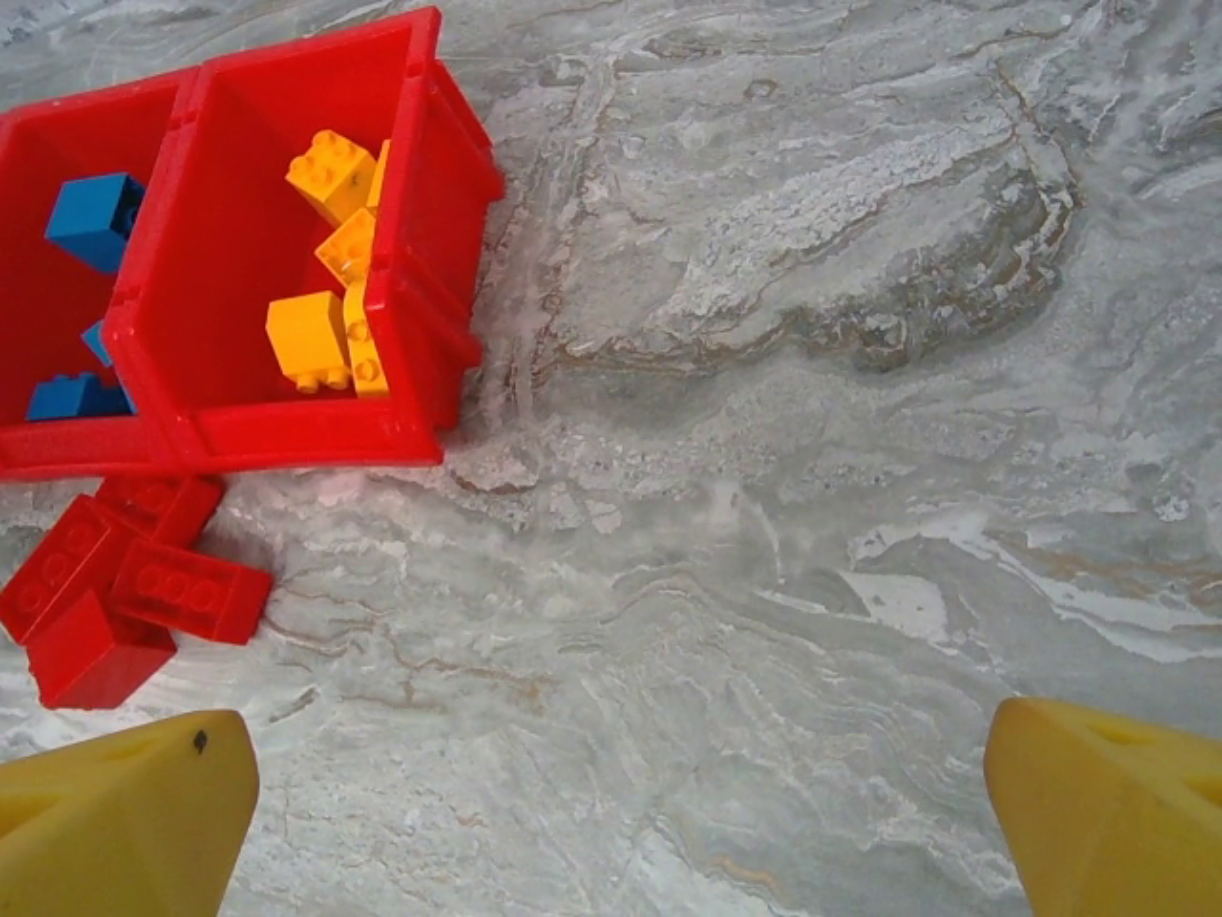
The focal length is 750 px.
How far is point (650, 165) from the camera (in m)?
0.34
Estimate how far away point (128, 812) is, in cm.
7.1
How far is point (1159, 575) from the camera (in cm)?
22.9
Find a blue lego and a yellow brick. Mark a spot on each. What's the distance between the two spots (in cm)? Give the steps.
Blue lego: pixel (96, 211), depth ≈ 34.1 cm
Yellow brick: pixel (333, 176), depth ≈ 33.9 cm
Gap across the image ≈ 11.2 cm
Depth gap = 34.1 − 33.9 = 0.2 cm
Distance = √(gap across the image² + depth gap²) = √(11.2² + 0.2²) = 11.2 cm
